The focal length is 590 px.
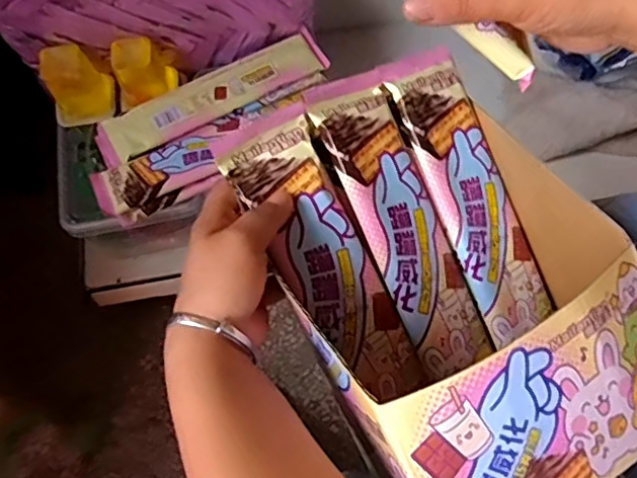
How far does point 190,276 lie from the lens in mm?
330

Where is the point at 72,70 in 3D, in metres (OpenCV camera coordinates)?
(-0.265, -0.182, 0.654)

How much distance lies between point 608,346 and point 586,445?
0.175 ft

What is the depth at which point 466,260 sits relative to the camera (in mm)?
403

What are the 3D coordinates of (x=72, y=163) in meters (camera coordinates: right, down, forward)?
(-0.281, -0.086, 0.694)

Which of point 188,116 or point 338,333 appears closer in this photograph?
point 338,333

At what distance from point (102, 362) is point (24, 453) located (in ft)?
0.619

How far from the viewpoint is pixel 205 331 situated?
315 mm

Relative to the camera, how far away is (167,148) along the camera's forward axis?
2.152 ft

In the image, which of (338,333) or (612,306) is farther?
(338,333)

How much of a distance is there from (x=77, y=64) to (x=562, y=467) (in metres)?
0.609

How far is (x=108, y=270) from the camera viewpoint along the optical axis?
75.8 centimetres

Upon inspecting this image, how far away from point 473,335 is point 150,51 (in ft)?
1.579

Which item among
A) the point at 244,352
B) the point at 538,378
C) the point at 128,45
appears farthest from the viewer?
the point at 128,45

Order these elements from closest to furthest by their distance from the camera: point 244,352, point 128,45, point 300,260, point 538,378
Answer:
point 538,378
point 244,352
point 300,260
point 128,45

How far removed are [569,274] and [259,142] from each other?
241 millimetres

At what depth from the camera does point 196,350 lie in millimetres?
311

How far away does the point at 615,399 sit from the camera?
12.13 inches

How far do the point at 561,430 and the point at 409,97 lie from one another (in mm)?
231

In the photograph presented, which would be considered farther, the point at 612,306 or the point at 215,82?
the point at 215,82

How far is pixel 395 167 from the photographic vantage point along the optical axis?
397 millimetres

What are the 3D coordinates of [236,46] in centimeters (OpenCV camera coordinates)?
(-9.8, -23.3, 71.8)

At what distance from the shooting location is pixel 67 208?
66.7cm
